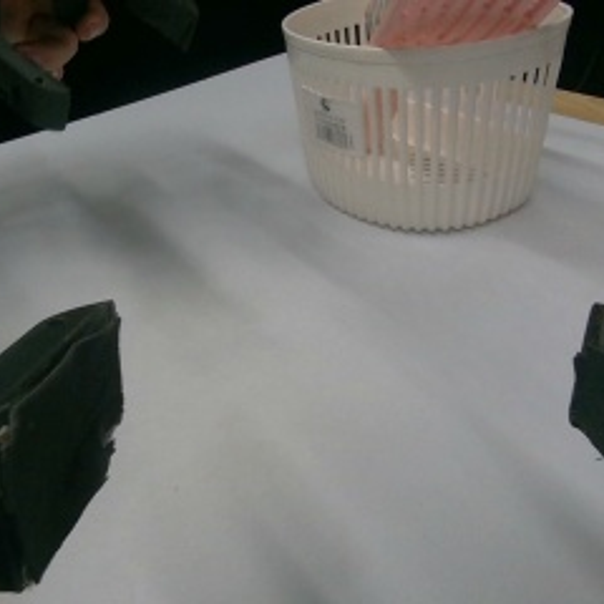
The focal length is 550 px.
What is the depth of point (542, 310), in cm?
24.8
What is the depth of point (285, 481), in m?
0.195
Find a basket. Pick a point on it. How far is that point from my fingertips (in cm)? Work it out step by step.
Where the fingertips would meet: at (334, 333), depth ≈ 11.2 cm
Basket: at (426, 124), depth ≈ 26.6 cm
Forward = object depth - fingertip depth = 26.6 - 11.2 = 15.4 cm
Right of the fingertips ≈ 5.7 cm
Down from the fingertips ≈ -9.3 cm
Distance = √(forward² + right² + down²) = √(15.4² + 5.7² + (-9.3)²) = 18.9 cm
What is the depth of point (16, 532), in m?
0.066
